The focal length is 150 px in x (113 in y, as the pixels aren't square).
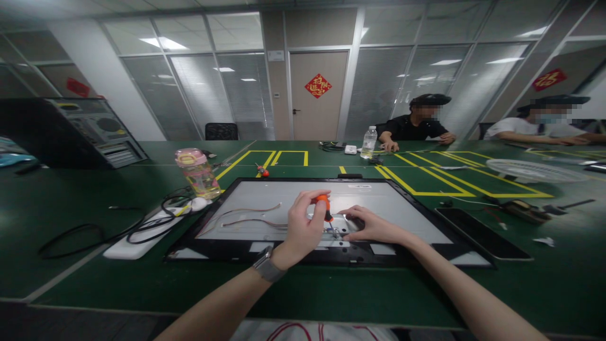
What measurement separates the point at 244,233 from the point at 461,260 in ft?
1.429

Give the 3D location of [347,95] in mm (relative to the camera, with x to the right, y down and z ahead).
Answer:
(895, -1711, 2692)

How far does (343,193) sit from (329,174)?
0.149 m

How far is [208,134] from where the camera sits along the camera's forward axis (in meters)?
1.955

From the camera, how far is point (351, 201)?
455mm

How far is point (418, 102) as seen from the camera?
1285mm

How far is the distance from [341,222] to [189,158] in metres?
0.443

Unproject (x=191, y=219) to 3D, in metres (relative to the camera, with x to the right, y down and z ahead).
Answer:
(-0.292, 0.197, 0.393)

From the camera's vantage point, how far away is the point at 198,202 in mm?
440

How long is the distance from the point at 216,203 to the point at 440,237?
1.937ft

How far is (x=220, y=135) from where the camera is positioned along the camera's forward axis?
196.0 centimetres

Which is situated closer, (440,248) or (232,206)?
(440,248)

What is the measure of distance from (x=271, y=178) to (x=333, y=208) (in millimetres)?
298

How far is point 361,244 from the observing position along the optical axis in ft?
0.986

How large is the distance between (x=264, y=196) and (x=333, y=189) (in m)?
0.242

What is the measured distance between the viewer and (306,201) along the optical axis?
236 mm

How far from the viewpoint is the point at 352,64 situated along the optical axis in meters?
2.354

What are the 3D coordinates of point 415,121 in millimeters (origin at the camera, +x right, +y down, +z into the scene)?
(1117, -549, 1394)

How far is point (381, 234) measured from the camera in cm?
29.1
